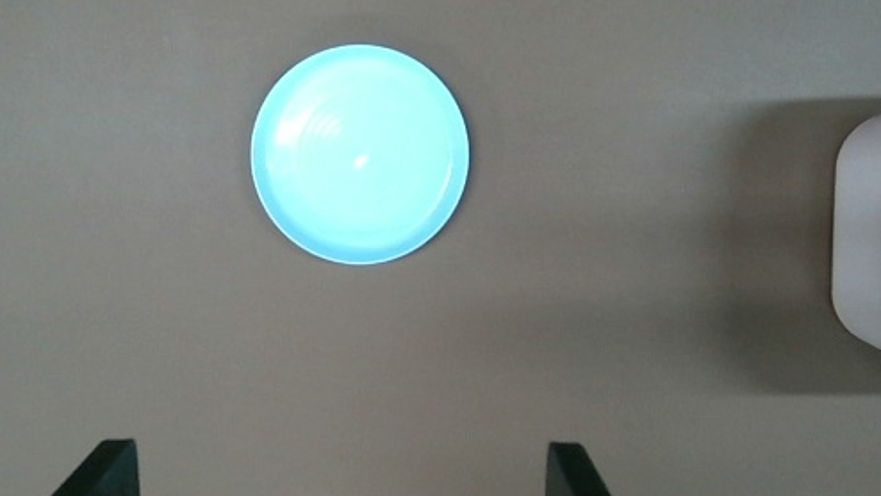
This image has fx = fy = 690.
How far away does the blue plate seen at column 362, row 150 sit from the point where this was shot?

approximately 60.1 cm

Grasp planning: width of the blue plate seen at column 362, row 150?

approximately 18.5 cm

